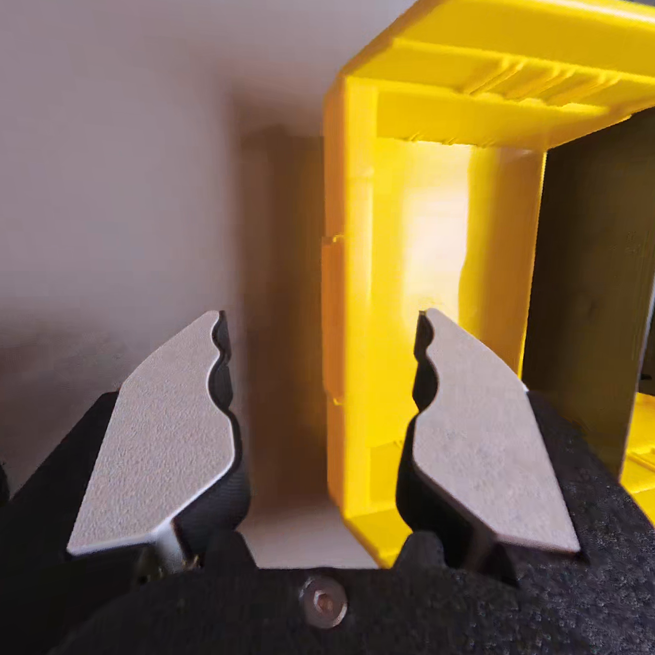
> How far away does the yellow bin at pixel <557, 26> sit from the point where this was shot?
122 mm
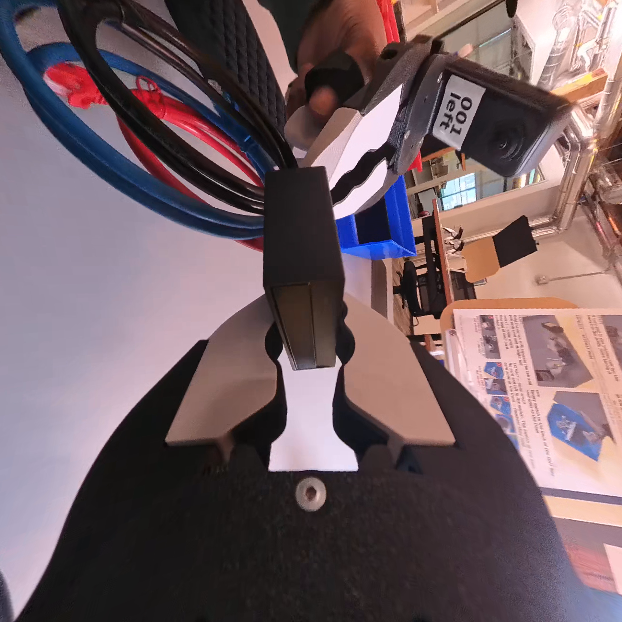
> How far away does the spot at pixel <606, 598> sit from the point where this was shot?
1606 mm
